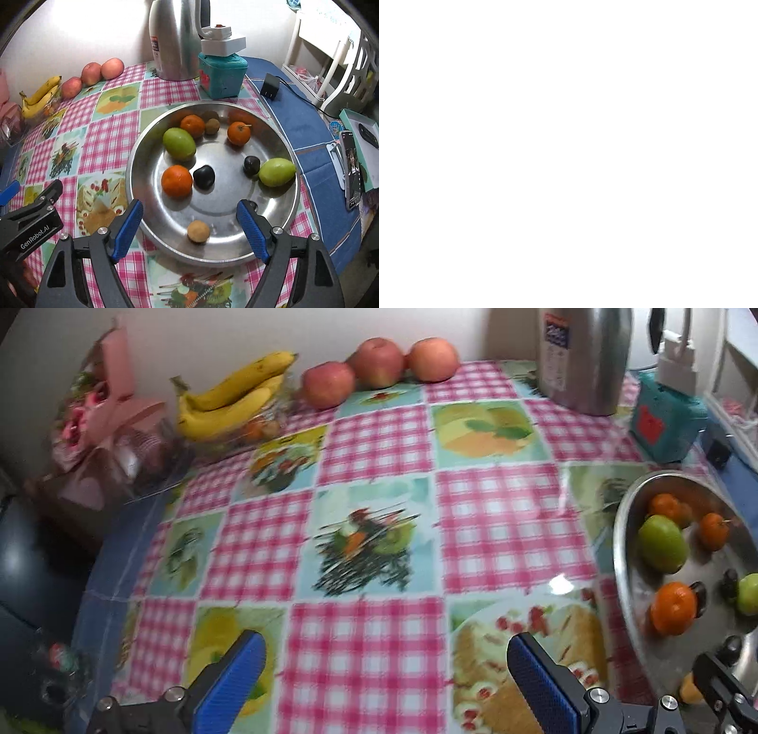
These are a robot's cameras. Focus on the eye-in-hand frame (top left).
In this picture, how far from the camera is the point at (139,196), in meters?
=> About 0.167 m
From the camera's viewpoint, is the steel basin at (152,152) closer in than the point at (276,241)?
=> No
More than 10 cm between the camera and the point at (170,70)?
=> Yes
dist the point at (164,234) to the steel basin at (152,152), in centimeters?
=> About 11.6 cm
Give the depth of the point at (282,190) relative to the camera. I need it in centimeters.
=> About 17.3 cm
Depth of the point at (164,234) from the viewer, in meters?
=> About 0.150 m
